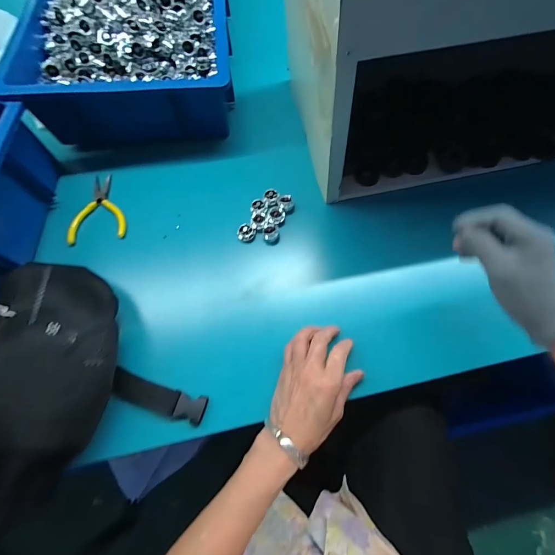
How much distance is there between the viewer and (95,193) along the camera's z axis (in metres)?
0.497

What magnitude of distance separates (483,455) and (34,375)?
1.218 m

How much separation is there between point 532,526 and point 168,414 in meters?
1.165

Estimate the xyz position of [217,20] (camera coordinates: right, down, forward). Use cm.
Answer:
(-9.1, -40.7, 47.2)

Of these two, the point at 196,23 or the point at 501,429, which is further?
the point at 501,429

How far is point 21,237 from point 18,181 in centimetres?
7.4

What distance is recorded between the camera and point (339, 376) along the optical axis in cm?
32.8

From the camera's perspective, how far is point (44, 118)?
0.479 meters

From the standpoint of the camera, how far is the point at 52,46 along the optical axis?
0.493m

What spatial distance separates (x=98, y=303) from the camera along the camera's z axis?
39.2cm

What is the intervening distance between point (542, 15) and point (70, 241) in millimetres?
613

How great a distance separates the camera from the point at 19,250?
436 millimetres

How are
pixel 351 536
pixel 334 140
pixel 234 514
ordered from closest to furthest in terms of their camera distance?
pixel 234 514
pixel 334 140
pixel 351 536

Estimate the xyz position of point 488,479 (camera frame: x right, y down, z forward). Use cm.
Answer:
(67.8, 63.9, 95.0)

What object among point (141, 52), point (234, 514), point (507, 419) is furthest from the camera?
point (507, 419)

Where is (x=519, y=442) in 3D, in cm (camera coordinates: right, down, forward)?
(77.1, 51.7, 93.1)

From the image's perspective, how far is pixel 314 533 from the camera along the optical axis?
0.394m

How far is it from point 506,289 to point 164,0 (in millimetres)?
657

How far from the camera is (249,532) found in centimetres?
29.7

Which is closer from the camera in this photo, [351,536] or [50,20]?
[351,536]

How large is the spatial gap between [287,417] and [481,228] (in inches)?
10.82

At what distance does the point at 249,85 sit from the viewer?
0.564 m
